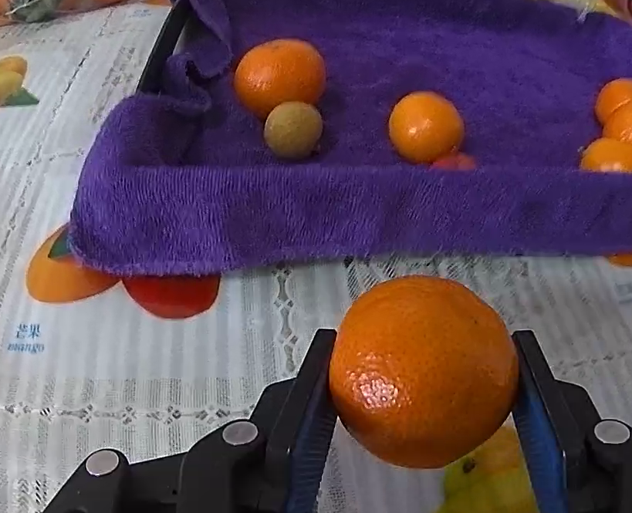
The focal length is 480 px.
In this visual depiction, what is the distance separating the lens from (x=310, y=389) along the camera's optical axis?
0.09m

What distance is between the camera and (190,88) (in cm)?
20.2

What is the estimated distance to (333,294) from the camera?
6.66 inches

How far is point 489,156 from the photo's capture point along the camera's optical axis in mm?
217

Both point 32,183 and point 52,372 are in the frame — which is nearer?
point 52,372

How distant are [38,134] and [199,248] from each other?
135 millimetres

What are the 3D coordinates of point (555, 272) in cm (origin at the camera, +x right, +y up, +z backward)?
(9.9, -0.8, -18.0)

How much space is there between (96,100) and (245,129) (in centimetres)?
9.3

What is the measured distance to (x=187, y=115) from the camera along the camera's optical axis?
199 millimetres

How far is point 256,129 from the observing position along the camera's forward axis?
21.2 centimetres

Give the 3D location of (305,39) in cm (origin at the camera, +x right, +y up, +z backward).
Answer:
(-1.1, 13.2, -27.3)

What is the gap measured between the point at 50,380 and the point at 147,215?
0.217 ft

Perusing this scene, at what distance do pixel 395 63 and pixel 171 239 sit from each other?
0.18 meters

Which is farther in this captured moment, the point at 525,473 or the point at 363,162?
the point at 363,162

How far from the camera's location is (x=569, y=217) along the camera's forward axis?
16.8 cm

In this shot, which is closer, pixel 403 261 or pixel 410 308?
pixel 410 308

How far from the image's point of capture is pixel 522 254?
7.26 inches

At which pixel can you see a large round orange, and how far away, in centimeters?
[424, 369], 8.6 centimeters
